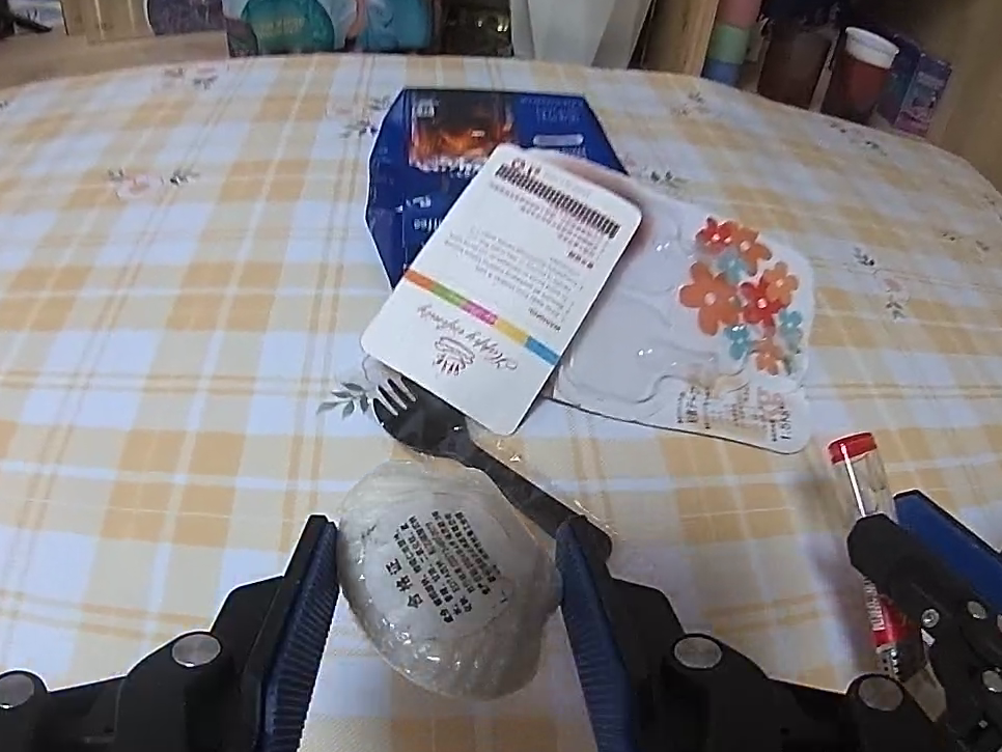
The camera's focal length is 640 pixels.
Quick check: width of the white card in inches?
2.7 in or so.

Give me the range from the camera to the lighter. Report lengths in inches.
6.6 in, roughly.

Range to the flowered blister pack in inches?
I'd say 10.4 in.

farther from camera: the black plastic fork or the yellow plaid cloth?
The yellow plaid cloth is the farther one.

Please give distance of the white card located at (509, 289) from the black plastic fork located at (458, 439). Report lengths in inches.
Roughly 2.4 in.

